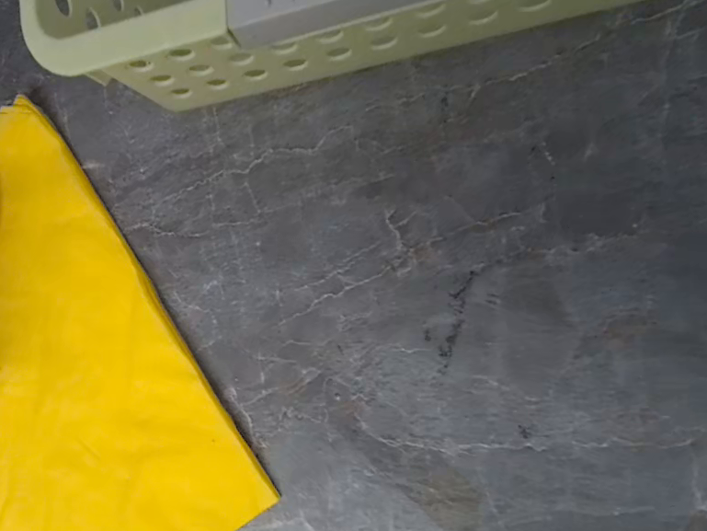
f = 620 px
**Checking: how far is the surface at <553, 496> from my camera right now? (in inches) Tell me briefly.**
8.6 inches.

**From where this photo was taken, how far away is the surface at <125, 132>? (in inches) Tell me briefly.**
Around 10.1 inches.

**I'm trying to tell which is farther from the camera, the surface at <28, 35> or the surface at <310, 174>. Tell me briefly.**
Probably the surface at <310, 174>.

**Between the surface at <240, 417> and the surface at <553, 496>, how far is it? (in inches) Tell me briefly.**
About 4.3 inches.

